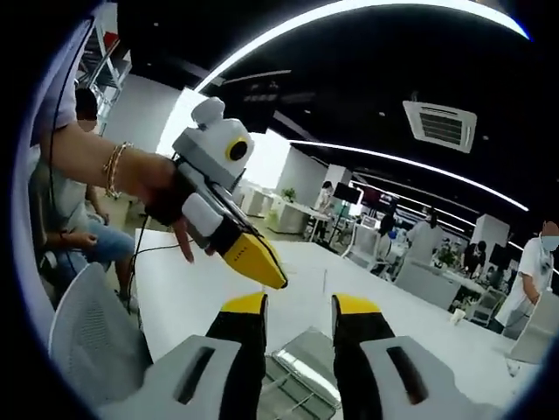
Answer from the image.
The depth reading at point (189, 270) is 1.6 ft.
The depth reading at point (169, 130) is 10.6 ft.
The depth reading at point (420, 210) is 17.2 ft.
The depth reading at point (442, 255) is 7.6 ft.
